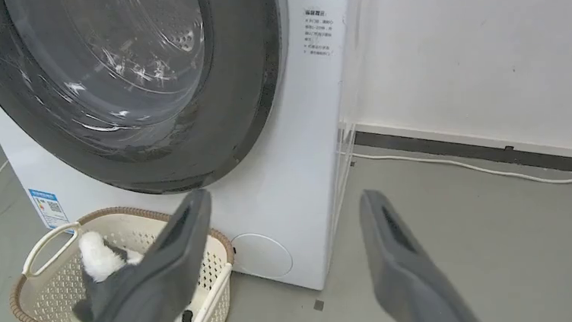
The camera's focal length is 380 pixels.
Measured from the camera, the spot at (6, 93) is 54 cm away.
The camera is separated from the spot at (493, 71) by 89 cm.
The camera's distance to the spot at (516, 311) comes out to 65 cm.
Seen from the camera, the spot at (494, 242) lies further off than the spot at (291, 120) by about 31 cm.
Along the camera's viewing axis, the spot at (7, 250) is 78 cm out.
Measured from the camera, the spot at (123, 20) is 50 cm away.
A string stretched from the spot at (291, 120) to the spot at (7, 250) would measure 73 cm.
